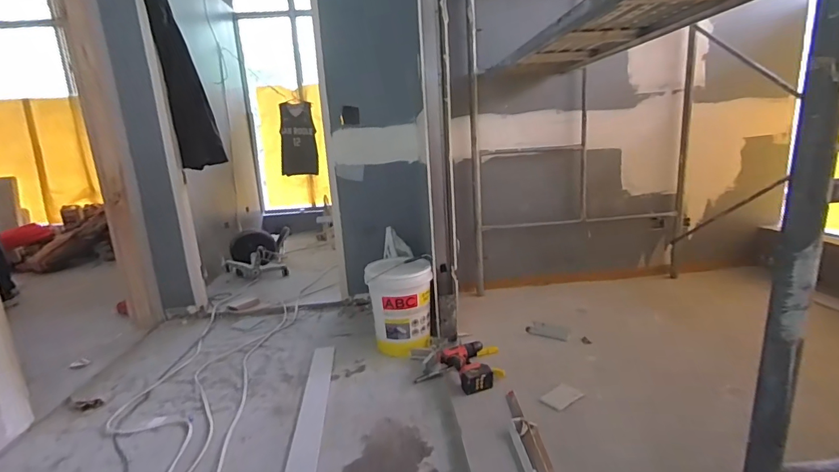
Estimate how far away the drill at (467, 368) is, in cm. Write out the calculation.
Endpoints: (439, 352), (496, 352)
Real size ≈ 21.5 cm
Size in pixels = 496 - 439 = 57 px
Focal length ≈ 420 px
Depth = focal length × real size / size in pixels = 420 × 21.5 / 57 = 158.4 cm
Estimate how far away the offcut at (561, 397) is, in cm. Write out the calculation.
Endpoints: (539, 399), (584, 395)
Real size ≈ 15.2 cm
Size in pixels = √((584 - 539)² + (399 - 395)²) = 45 px
Depth = focal length × real size / size in pixels = 420 × 15.2 / 45 = 141.9 cm
